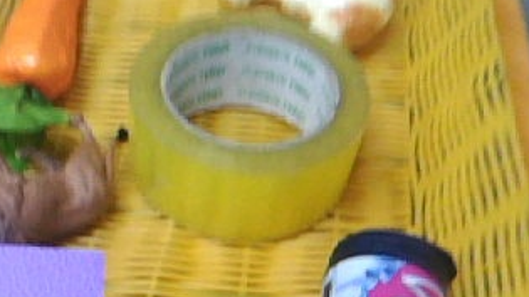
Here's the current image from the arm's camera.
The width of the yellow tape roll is 10 cm.
